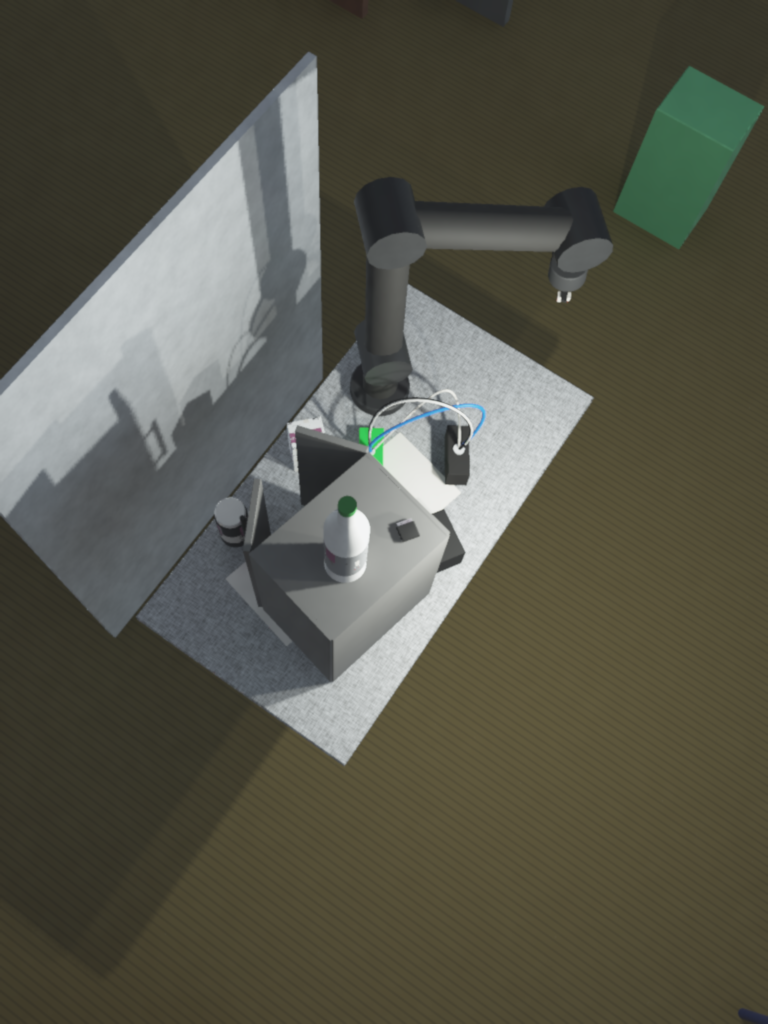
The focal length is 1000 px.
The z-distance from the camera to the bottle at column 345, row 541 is 1.61 metres.
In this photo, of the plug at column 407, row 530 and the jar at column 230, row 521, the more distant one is the jar.
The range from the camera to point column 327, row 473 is 2.05 metres.
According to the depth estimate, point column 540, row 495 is 3.22 metres from the camera.
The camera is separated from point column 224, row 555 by 2.23 metres.
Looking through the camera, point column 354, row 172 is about 3.61 metres away.
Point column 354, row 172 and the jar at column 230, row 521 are 1.97 metres apart.
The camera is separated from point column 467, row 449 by 2.27 metres.
